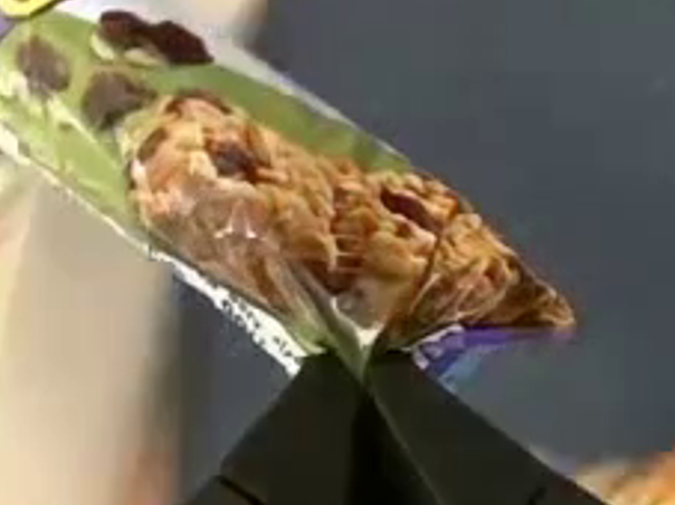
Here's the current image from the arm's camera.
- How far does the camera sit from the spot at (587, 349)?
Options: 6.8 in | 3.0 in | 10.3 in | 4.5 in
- 6.8 in
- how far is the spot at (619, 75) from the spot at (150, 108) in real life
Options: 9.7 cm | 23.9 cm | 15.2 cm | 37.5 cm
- 9.7 cm
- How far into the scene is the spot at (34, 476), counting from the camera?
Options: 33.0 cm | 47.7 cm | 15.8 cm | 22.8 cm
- 22.8 cm
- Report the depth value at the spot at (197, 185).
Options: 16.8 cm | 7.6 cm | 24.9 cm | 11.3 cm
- 11.3 cm
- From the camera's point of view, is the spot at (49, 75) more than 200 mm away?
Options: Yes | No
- No
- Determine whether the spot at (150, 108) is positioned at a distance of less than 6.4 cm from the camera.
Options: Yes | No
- No
